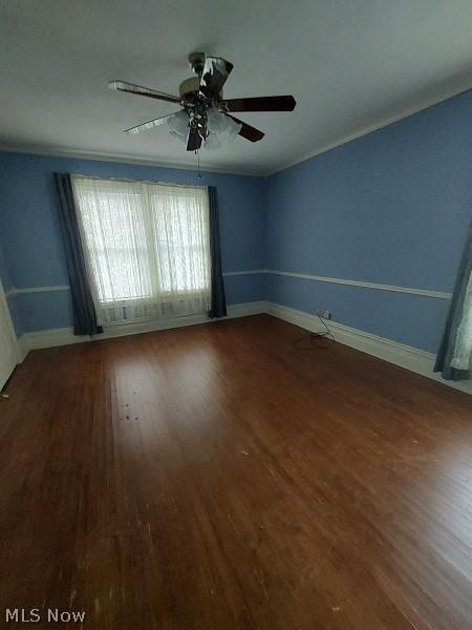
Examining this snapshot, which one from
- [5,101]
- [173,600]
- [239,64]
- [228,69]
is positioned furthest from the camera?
[5,101]

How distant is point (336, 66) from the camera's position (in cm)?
176

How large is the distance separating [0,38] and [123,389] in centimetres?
254

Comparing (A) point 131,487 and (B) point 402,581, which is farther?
(A) point 131,487

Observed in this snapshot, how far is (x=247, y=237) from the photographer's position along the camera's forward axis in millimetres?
4484

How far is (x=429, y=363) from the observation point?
244 centimetres

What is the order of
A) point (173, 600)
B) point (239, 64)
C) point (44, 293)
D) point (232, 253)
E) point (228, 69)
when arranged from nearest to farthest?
point (173, 600), point (228, 69), point (239, 64), point (44, 293), point (232, 253)

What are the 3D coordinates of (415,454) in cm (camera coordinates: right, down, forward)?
(116, 89, 159)

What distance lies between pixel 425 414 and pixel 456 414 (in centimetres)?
24

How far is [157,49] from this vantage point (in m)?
1.55

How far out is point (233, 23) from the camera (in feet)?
4.57

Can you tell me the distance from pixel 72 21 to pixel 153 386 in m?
2.56

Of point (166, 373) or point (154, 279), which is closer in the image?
point (166, 373)

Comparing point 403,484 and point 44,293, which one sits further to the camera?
point 44,293

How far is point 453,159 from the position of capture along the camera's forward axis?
2.09 m

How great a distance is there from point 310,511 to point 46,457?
1.68 m

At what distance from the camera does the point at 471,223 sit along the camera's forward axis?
6.52ft

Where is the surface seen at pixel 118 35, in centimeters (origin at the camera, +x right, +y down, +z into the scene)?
(-68, -162, 144)

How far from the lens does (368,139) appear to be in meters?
2.68

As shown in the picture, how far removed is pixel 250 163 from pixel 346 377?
3.33 meters

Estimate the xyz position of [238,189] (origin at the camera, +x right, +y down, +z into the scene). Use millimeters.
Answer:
(45, -2139, 4234)

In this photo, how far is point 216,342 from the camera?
11.5 feet

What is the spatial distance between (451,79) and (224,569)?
346 centimetres
